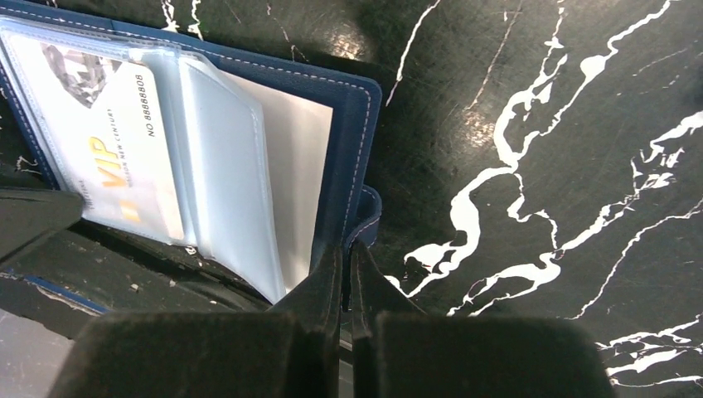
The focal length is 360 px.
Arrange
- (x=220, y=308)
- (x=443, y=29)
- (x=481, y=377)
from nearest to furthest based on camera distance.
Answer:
(x=481, y=377), (x=443, y=29), (x=220, y=308)

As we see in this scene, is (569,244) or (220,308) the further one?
(220,308)

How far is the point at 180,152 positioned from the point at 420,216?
4.16 inches

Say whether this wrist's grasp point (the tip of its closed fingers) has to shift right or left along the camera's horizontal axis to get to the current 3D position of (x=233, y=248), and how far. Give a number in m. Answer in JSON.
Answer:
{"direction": "left", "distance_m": 0.053}

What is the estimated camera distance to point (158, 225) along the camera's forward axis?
0.575 feet

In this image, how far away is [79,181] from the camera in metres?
0.168

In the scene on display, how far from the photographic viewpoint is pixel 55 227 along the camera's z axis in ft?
0.535

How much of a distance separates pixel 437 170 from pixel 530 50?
0.172 feet

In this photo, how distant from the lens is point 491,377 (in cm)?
3.0

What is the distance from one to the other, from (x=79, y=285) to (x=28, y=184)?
0.086m

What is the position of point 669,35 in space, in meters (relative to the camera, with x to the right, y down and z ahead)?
(0.095, -0.050, 0.107)

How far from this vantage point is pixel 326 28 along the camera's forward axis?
0.122m

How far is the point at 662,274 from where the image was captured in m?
0.155

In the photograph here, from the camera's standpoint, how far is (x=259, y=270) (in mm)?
168

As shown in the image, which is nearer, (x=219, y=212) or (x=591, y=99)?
(x=591, y=99)

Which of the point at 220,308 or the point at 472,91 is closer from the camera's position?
the point at 472,91

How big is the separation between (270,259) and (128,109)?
8.3 cm

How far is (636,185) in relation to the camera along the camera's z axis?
0.135 meters

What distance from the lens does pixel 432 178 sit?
0.147 meters

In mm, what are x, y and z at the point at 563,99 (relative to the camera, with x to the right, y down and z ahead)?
(72, -35, 122)

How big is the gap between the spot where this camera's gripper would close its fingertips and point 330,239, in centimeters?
0.8

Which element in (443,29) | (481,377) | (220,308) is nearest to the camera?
(481,377)

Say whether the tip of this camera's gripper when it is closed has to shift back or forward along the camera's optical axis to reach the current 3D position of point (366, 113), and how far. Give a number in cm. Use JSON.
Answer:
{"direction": "back", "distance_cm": 2.4}

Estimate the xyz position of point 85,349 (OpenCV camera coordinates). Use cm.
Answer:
(-2.4, 1.3, 3.2)

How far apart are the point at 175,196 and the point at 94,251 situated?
0.334 ft

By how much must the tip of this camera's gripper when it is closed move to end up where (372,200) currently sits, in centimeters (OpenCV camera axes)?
(1.0, -2.0, 0.1)

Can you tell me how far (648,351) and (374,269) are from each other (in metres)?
0.172
